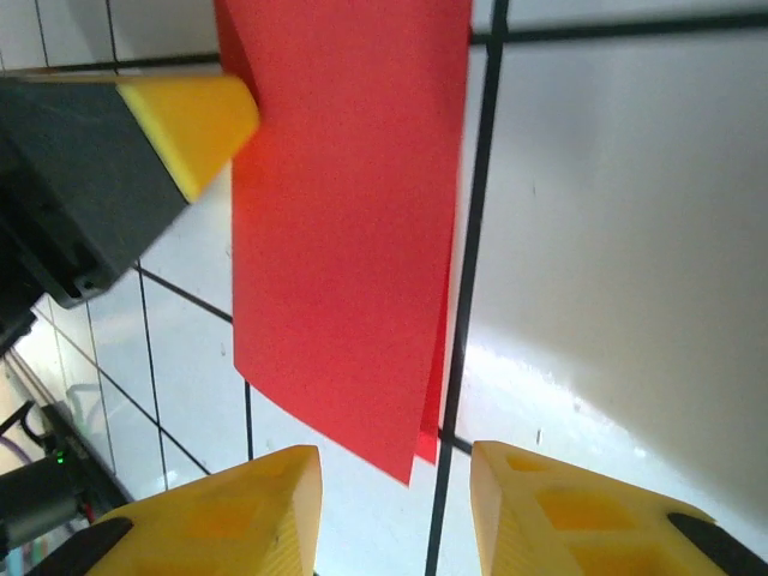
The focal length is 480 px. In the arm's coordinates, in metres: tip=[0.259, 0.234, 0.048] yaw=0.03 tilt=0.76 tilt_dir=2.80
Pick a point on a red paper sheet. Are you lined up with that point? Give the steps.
Red paper sheet: pixel (345, 174)
Going straight down, the gripper lands at: (491, 403)
Gap right in the image ≈ -0.046 m
Gap up in the image ≈ 0.058 m
Image right, in the arm's axes = (cos(yaw), sin(yaw)) = (cos(0.03), sin(0.03)) = (1.000, 0.030)
Image up, in the arm's axes = (-sin(yaw), cos(yaw)) = (-0.030, 1.000)
Move = gap right × image right + gap up × image up = -0.046 × (1.000, 0.030) + 0.058 × (-0.030, 1.000) = (-0.048, 0.057) m
Goal = tip + move = (0.259, 0.234) + (-0.048, 0.057) = (0.211, 0.291) m
Length of the move = √((-0.048)² + 0.057²) = 0.075 m
Lined up (within 0.02 m)? 0.075 ≥ 0.02, so no
